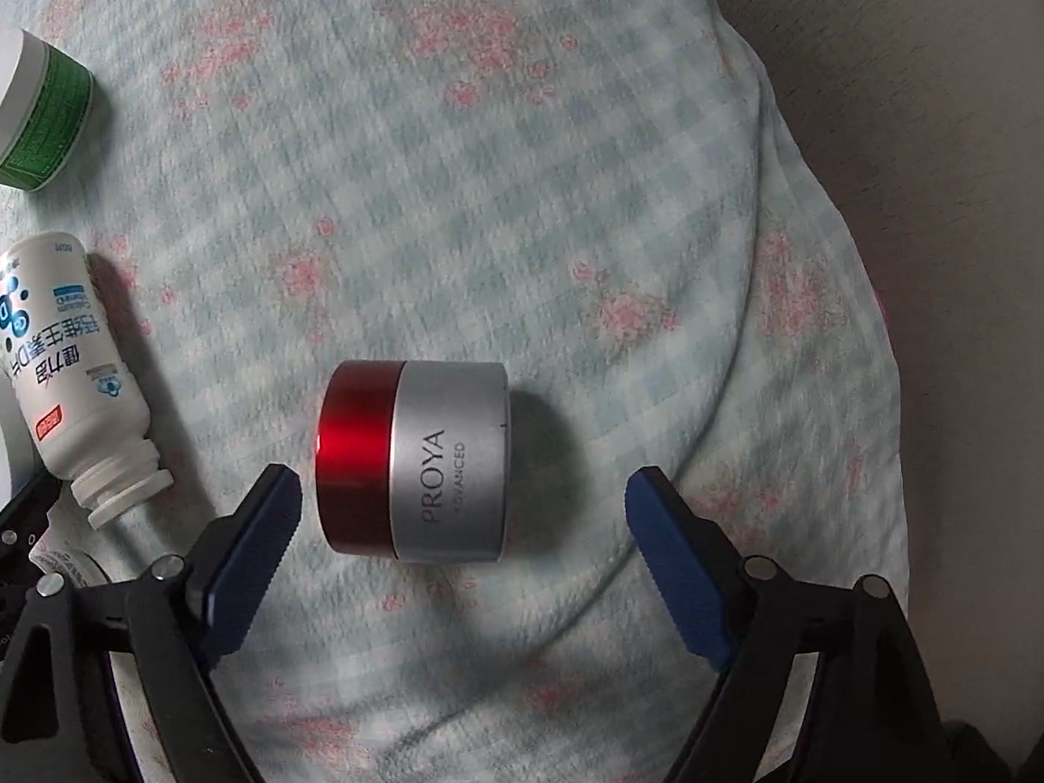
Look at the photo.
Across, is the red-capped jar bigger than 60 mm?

no

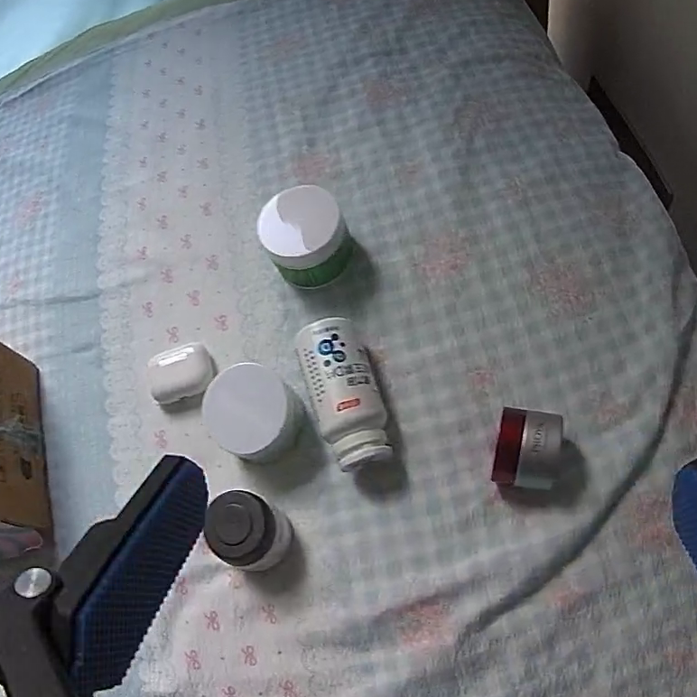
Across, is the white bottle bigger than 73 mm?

no

